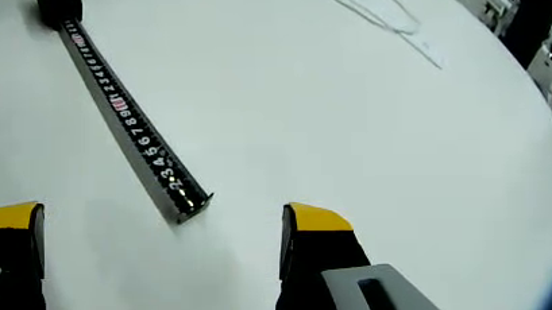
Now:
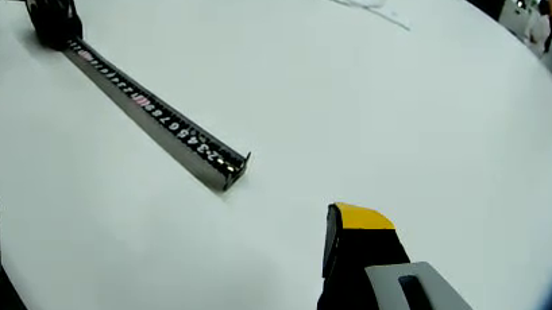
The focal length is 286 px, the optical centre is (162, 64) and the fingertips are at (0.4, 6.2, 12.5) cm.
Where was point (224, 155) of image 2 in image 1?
[188, 187]
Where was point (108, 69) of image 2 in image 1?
[96, 60]
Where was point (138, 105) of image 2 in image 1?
[114, 109]
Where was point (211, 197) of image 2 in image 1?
[163, 227]
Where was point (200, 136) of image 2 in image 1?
[168, 159]
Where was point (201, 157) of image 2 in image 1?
[162, 183]
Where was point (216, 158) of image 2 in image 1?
[178, 187]
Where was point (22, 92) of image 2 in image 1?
[10, 71]
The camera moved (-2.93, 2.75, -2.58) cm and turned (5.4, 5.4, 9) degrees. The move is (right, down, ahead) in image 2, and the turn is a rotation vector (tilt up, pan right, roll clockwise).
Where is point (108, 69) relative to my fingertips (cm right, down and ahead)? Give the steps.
Match in image 1: (96, 60)
Lens distortion: small
With the camera's turn undone = (96, 60) rotated by (-5.4, -5.4, -9) degrees = (69, 100)
Shift in x = 69 - 108 = -39 px
Pixels from centre = 69 - 162 = -93 px
Depth = (focal length × move right - pixels from centre × move ahead) / shift = (286 × (-2.93) - (-93) × (-2.58)) / (-39) = (-837.98 - 239.94) / (-39) = -1077.92 / (-39) = 27.6 cm
Right of the camera = (x - centre x) × depth / focal length = (108 - 162) × 27.6 / 286 = -5.2 cm
Down from the camera = (y - centre y) × depth / focal length = (69 - 64) × 27.6 / 286 = 0.5 cm
From the fingertips = (right, down, depth) - fingertips = (-5.2, 0.5, 27.6) - (0.4, 6.2, 12.5) = (-5.6, -5.7, 15.1) cm
Between the fingers? no
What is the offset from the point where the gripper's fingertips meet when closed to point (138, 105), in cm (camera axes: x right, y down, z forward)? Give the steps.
Match in image 1: (114, 109)
Lens distortion: small
With the camera's turn undone = (114, 109) rotated by (-5.4, -5.4, -9) degrees = (95, 148)
Shift in x = 95 - 138 = -43 px
Pixels from centre = 95 - 162 = -67 px
Depth = (focal length × move right - pixels from centre × move ahead) / shift = (286 × (-2.93) - (-67) × (-2.58)) / (-43) = (-837.98 - 172.86) / (-43) = -1010.84 / (-43) = 23.5 cm
Right of the camera = (x - centre x) × depth / focal length = (138 - 162) × 23.5 / 286 = -2.0 cm
Down from the camera = (y - centre y) × depth / focal length = (105 - 64) × 23.5 / 286 = 3.4 cm
From the fingertips = (right, down, depth) - fingertips = (-2.0, 3.4, 23.5) - (0.4, 6.2, 12.5) = (-2.4, -2.8, 11.0) cm
Between the fingers? no
